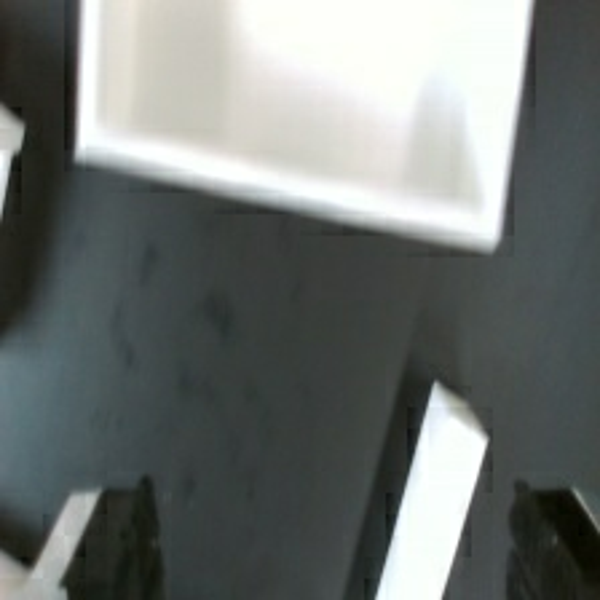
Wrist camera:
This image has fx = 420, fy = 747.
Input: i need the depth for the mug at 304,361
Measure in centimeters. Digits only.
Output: Not in view
